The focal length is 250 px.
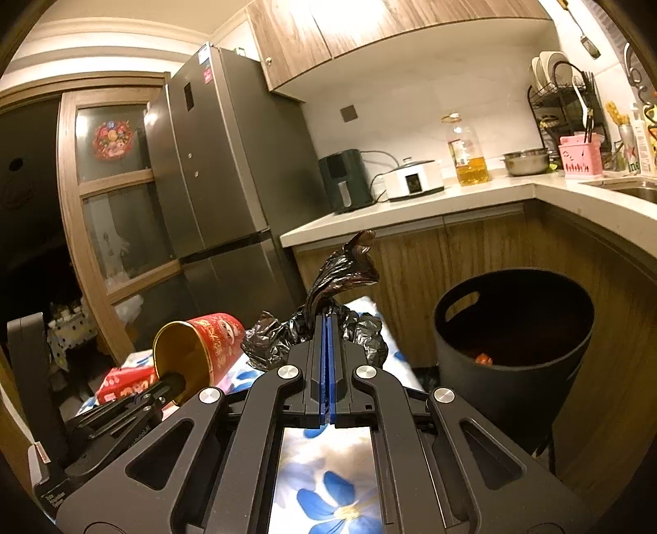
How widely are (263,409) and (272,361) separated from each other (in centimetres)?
7.7

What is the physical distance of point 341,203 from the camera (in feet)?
3.832

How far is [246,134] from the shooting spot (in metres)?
0.918

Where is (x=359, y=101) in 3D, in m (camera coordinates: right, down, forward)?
(0.192, -0.912, 1.209)

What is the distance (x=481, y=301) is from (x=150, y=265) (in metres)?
1.573

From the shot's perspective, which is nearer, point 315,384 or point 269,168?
point 315,384

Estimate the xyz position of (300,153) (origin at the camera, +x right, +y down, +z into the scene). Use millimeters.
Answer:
(-135, -589, 1276)

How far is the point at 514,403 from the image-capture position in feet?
0.525

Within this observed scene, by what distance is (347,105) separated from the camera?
4.084 ft

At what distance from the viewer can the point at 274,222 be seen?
102.3 cm

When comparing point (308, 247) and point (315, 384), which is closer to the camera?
point (315, 384)

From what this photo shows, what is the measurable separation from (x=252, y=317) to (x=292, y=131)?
991 millimetres

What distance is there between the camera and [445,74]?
3.088 feet

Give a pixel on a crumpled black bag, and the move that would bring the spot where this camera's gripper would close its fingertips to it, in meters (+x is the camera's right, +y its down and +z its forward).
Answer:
(329, 307), offset (0.001, -0.010, 0.014)

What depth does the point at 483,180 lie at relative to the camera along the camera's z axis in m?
0.902

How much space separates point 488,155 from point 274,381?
140.3 centimetres

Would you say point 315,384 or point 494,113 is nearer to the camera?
point 315,384

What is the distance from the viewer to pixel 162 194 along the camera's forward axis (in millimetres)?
1162
